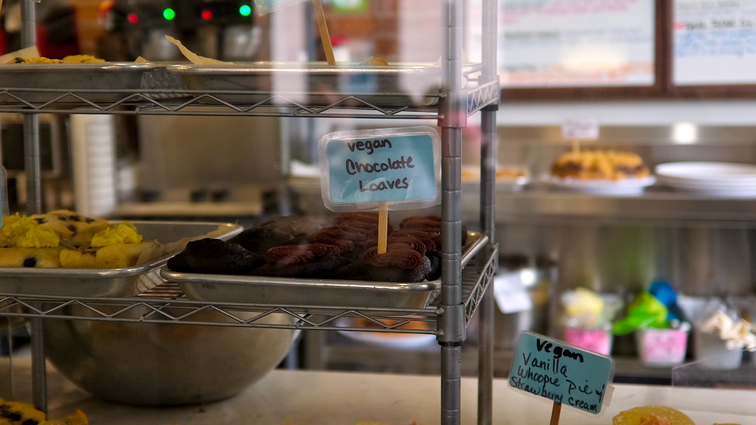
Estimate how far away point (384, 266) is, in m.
1.066
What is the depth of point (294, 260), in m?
1.100
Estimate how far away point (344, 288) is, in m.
1.077
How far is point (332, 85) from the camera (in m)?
1.080
